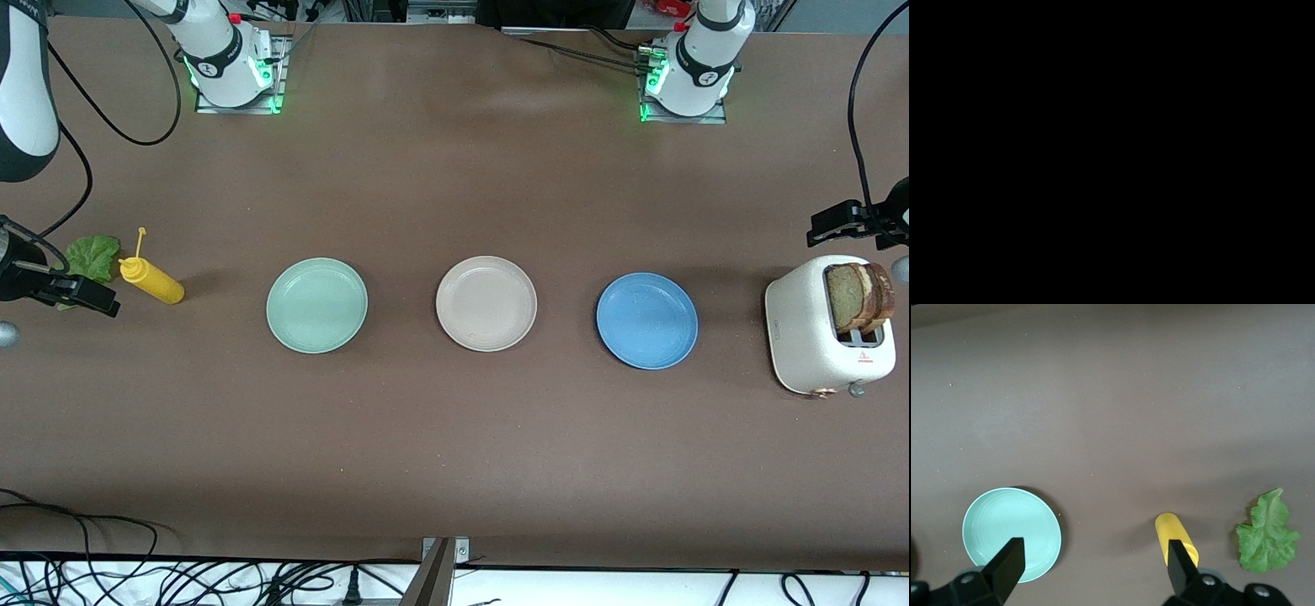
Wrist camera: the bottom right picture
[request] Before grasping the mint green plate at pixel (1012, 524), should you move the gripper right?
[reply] No.
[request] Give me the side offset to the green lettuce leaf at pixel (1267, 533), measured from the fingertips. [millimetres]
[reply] 306 right
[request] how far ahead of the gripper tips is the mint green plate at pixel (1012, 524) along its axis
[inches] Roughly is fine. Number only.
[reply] 13
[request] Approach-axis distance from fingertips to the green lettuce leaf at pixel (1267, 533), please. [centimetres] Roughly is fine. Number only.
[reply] 28
